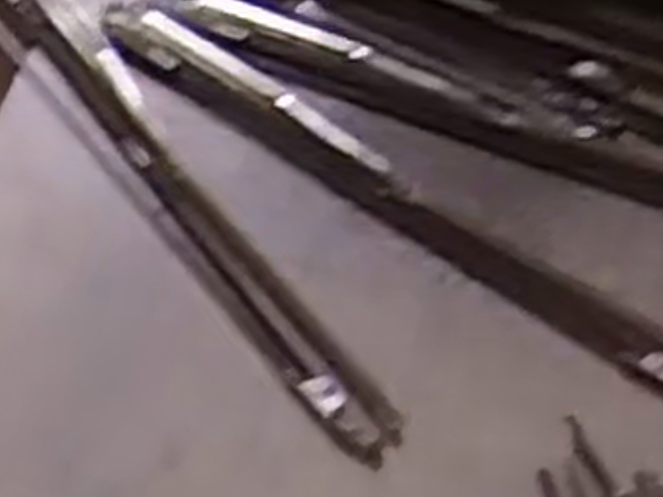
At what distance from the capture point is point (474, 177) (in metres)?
0.411

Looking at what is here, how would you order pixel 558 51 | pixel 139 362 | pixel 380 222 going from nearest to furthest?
1. pixel 139 362
2. pixel 380 222
3. pixel 558 51

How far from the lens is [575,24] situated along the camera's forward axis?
0.443 meters

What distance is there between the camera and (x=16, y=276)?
1.220ft

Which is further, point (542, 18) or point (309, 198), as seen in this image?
point (542, 18)

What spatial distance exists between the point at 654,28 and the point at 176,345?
0.557 feet

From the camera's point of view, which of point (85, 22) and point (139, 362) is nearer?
point (139, 362)

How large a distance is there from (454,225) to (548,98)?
0.053 m

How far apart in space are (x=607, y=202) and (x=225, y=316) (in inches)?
4.23

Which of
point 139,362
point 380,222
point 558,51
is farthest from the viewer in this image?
point 558,51

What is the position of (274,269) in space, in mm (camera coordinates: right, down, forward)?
(-14, 5, 382)

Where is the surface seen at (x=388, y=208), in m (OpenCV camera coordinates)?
(0.014, -0.010, 0.399)

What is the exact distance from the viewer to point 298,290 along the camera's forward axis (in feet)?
1.242

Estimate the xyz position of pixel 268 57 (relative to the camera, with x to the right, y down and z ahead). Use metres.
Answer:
(-0.017, -0.052, 0.425)

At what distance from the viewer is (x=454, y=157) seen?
1.358 ft

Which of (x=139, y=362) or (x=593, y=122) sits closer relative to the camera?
(x=139, y=362)

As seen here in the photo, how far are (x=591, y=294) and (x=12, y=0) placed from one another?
0.180 m

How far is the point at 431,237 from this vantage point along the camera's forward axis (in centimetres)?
39.9

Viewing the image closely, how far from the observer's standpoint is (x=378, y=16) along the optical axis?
43.7 centimetres

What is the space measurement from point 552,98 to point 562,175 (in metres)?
0.026

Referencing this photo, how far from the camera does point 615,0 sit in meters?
0.446

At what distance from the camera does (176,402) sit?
1.165 feet
